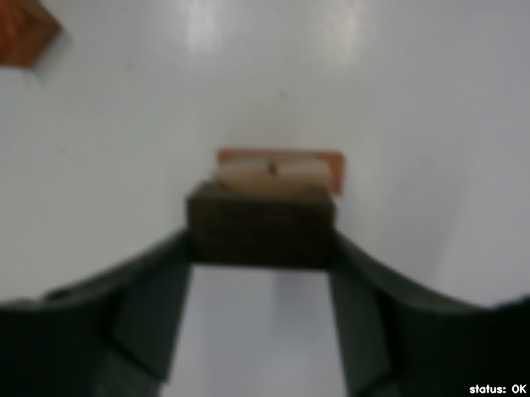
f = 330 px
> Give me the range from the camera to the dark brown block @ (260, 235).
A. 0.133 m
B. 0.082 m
A
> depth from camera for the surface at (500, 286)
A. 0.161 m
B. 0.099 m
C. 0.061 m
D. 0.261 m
D
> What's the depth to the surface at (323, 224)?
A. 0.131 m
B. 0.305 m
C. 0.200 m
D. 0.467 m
A
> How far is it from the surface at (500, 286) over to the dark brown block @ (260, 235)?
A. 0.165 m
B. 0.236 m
B
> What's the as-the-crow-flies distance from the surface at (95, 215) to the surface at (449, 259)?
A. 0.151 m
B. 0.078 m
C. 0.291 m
C
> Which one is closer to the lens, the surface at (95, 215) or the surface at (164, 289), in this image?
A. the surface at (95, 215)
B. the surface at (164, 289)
B
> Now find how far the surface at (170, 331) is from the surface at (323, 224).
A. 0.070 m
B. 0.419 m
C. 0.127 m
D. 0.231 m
A
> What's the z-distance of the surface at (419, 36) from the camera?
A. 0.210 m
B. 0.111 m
A
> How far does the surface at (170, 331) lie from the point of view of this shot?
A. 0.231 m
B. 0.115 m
B
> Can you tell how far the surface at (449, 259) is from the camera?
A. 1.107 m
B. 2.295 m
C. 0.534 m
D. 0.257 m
D
